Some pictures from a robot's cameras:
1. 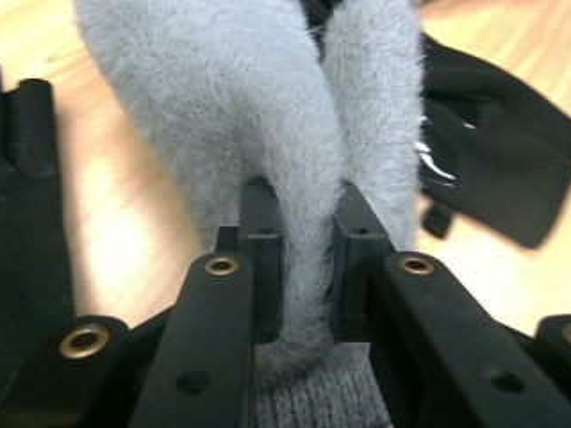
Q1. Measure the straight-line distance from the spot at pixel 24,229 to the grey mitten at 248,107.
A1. I get 8.8 cm.

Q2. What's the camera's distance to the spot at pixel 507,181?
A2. Roughly 18.4 cm from the viewpoint.

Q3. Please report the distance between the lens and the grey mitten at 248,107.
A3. I'd estimate 10.6 cm.

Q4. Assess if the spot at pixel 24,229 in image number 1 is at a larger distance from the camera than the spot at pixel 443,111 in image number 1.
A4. No

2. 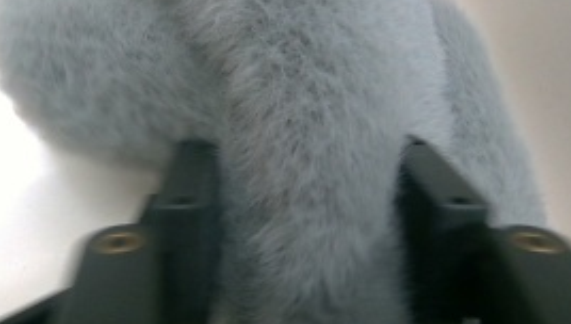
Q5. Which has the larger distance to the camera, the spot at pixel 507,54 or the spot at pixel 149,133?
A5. That's the spot at pixel 507,54.

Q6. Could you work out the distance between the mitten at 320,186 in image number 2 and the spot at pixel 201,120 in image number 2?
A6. My estimate is 3.1 cm.

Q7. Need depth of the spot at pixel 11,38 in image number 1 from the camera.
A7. It's 18.2 cm away.

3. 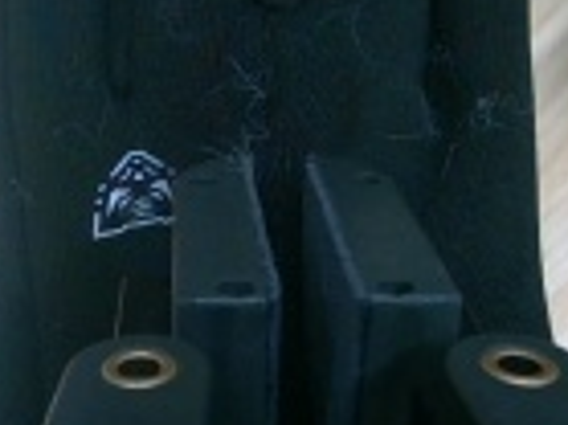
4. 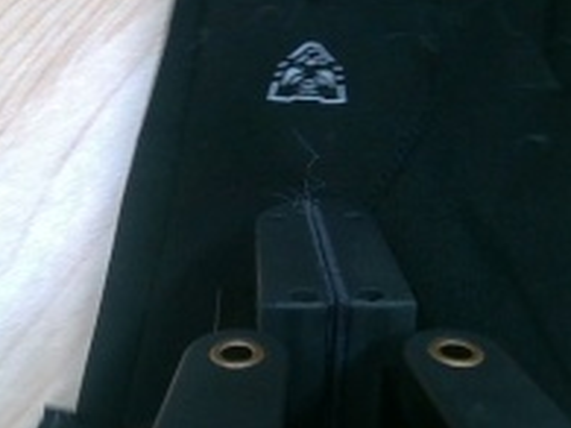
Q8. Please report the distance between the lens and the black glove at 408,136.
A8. About 12.6 cm from the camera.

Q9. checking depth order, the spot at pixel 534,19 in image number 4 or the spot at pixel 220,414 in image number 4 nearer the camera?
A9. the spot at pixel 220,414 in image number 4

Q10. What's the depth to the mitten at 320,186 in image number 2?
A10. I'd say 9.0 cm.

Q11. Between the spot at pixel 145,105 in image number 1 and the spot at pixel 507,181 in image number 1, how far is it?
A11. Roughly 16.2 cm.

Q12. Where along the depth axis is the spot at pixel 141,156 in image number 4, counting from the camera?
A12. Around 13.5 cm.

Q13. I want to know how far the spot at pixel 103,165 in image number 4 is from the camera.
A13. Roughly 14.3 cm.

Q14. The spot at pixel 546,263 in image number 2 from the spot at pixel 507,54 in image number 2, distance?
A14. About 14.3 cm, straight-line.

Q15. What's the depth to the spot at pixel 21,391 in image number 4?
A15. Looks like 12.1 cm.

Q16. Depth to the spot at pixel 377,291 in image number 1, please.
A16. About 7.9 cm from the camera.

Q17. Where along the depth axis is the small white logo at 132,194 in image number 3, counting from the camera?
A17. Approximately 12.9 cm.

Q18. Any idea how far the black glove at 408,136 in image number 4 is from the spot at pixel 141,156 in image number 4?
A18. Straight line: 5.5 cm.

